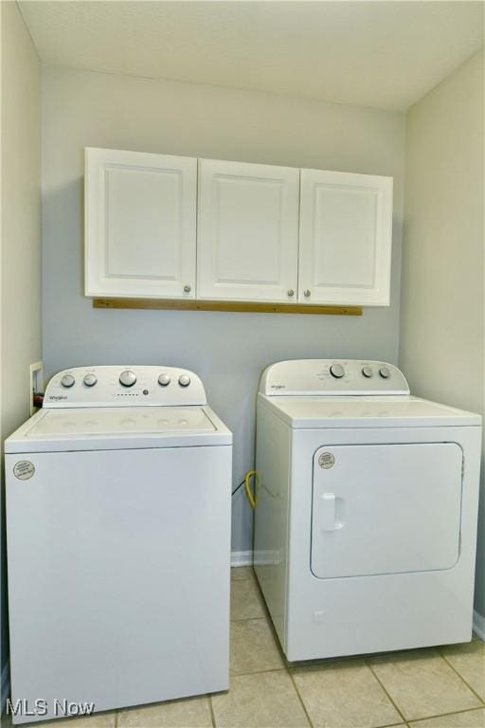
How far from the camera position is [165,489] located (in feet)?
4.50

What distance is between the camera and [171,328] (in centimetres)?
215

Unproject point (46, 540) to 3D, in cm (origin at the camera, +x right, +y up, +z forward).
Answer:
(-59, -53, 131)

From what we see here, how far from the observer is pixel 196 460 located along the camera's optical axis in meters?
1.39

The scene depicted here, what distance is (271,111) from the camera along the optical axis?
2193mm

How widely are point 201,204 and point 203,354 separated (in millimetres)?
713

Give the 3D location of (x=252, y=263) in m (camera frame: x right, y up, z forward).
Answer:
(0.04, 0.44, 1.92)

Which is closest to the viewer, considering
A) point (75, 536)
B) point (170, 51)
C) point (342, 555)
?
point (75, 536)

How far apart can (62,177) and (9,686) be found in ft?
6.66

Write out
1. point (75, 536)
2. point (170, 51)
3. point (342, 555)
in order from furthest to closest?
point (170, 51) > point (342, 555) > point (75, 536)

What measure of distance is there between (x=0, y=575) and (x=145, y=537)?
1.68 ft

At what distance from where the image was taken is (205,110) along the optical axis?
2.13m

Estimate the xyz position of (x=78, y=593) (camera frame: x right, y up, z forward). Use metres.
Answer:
(-0.50, -0.70, 1.33)

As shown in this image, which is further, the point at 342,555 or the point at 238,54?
the point at 238,54

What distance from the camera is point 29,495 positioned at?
129 cm

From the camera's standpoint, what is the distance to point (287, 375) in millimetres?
2086

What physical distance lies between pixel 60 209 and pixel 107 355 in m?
0.71

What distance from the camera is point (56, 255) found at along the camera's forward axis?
2.04 m

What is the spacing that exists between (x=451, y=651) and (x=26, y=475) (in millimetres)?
1722

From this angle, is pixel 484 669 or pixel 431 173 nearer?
pixel 484 669

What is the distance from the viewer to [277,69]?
77.7 inches

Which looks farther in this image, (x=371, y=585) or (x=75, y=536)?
(x=371, y=585)

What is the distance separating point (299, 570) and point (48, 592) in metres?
0.82
